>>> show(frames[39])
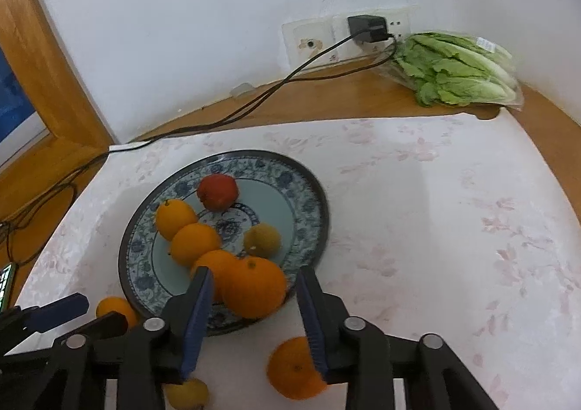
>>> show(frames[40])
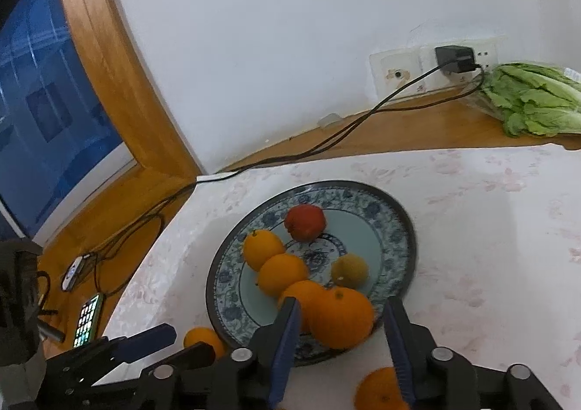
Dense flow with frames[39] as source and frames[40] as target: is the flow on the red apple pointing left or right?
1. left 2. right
2
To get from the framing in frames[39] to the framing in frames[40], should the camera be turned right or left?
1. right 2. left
2
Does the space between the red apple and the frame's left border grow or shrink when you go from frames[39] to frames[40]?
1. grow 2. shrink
1
